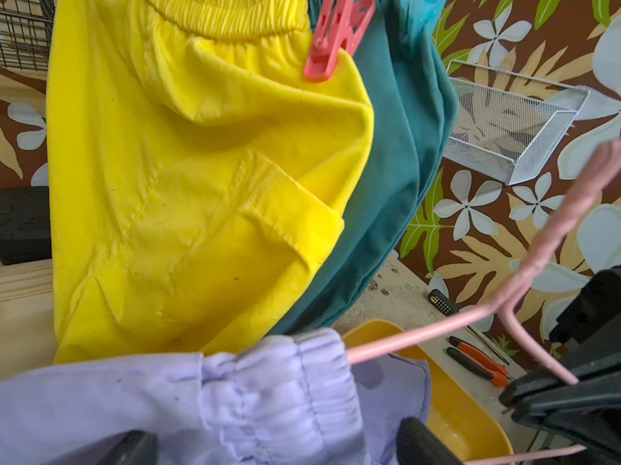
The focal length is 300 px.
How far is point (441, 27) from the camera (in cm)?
65.7
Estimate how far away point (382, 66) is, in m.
0.15
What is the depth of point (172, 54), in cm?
19.1
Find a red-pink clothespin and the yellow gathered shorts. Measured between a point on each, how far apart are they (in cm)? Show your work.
Red-pink clothespin: pixel (341, 28), depth ~ 12.9 cm
Yellow gathered shorts: pixel (209, 155), depth ~ 21.3 cm
Gap across the image ~ 7.9 cm
Depth gap = 21.3 - 12.9 = 8.4 cm
Total distance = sqrt(gap across the image**2 + depth gap**2) = sqrt(7.9**2 + 8.4**2) = 11.5 cm
